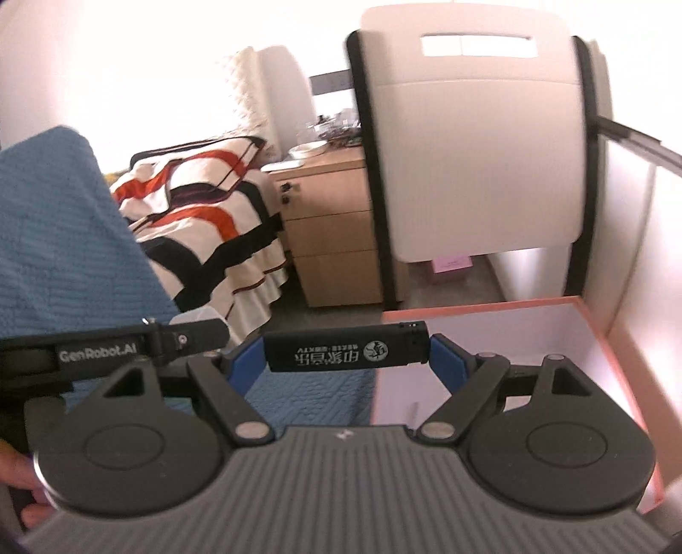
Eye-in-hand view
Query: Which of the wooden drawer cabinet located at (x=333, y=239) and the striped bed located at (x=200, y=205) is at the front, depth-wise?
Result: The striped bed
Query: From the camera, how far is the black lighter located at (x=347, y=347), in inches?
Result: 4.8 inches
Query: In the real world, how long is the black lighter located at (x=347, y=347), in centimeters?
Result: 6.7 centimeters
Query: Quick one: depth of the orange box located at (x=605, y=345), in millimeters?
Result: 291 millimeters
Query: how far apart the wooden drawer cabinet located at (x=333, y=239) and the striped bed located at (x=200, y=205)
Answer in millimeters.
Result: 448 millimeters
